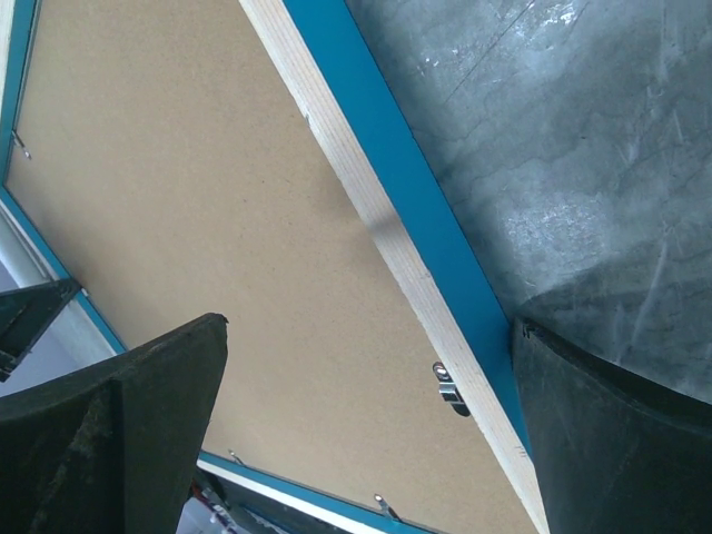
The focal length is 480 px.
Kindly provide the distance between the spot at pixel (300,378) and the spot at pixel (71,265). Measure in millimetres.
306 millimetres
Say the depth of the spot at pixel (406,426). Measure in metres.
0.211 metres
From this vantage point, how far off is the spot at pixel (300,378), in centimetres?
25.6 centimetres
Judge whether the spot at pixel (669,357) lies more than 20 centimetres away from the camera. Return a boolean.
False
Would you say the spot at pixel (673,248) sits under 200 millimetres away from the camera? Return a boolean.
True
